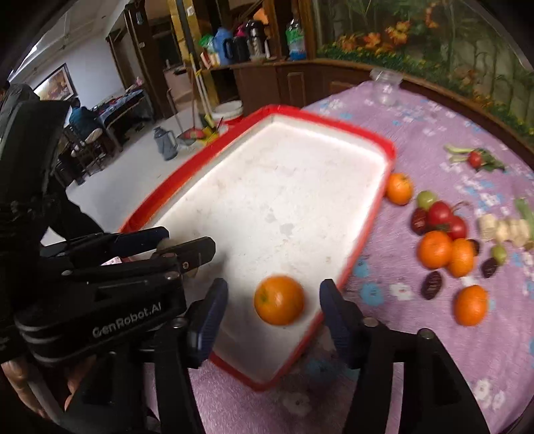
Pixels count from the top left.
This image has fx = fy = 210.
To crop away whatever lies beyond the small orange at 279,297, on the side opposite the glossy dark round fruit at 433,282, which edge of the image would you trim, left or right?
left
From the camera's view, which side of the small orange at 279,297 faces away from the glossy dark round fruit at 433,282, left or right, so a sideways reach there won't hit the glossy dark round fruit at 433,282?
left
